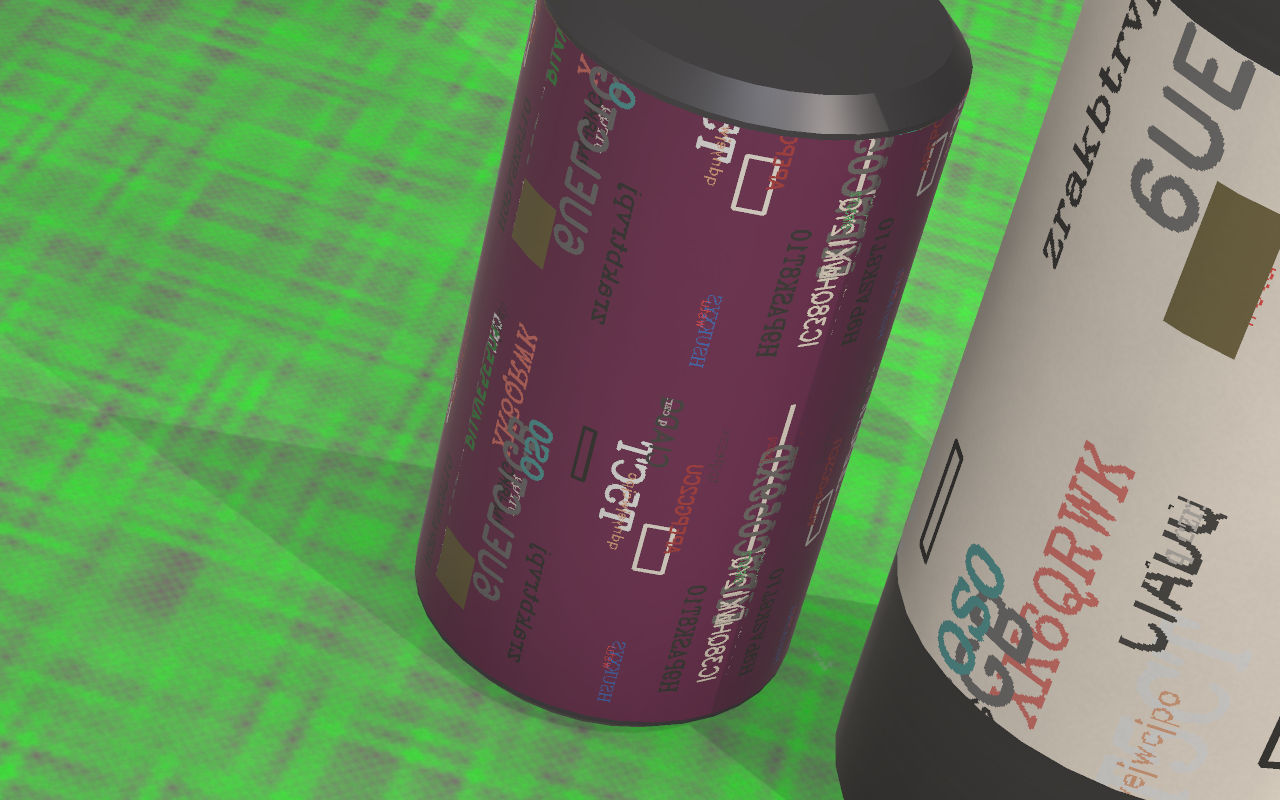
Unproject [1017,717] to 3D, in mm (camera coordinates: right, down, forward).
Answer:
(56, 47, 420)

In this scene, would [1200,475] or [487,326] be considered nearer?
[1200,475]

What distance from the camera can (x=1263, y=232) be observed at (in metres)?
0.36

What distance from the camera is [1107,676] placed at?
40.7 cm

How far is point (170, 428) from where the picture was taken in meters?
0.50

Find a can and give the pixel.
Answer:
(678, 339)

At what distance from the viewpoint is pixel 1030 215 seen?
0.40 meters

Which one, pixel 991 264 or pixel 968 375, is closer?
pixel 968 375

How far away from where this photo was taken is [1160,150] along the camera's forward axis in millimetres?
373

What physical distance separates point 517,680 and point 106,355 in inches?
4.40

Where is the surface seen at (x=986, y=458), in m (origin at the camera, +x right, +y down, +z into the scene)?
(0.051, 0.009, 0.414)

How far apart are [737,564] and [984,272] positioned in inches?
7.18

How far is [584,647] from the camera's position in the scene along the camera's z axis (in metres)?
0.45

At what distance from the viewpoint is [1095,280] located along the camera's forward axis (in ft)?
1.27

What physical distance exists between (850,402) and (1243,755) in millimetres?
80

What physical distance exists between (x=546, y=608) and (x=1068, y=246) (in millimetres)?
108

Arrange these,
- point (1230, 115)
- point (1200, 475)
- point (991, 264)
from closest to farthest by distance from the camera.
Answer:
point (1230, 115)
point (1200, 475)
point (991, 264)

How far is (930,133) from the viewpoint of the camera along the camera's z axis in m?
0.41
